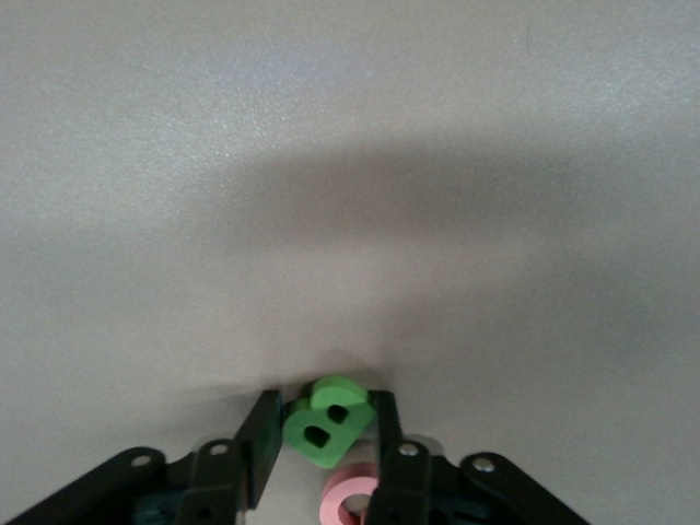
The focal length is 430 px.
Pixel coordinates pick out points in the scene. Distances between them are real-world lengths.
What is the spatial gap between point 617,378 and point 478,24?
5.23 inches

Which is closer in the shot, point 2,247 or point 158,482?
point 158,482

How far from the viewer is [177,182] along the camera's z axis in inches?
5.45

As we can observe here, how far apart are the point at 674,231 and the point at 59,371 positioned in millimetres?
223

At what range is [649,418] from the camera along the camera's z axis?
0.159 m

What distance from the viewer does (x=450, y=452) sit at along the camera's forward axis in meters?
0.162

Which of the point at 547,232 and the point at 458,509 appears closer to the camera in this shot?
the point at 458,509

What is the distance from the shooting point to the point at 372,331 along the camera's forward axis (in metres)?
0.151

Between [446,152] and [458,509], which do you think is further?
[446,152]

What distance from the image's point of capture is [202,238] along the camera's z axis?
14.3 centimetres

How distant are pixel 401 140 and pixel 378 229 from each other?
0.030 metres

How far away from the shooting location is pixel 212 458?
11.2 cm

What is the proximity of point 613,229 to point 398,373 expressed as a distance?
89 mm

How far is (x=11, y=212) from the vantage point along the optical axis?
5.52 inches

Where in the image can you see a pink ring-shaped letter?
[348, 499]

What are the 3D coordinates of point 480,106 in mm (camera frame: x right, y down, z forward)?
(40, -51, 134)

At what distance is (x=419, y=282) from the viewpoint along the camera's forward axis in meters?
0.147

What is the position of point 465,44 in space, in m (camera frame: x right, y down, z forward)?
(0.035, -0.069, 0.130)
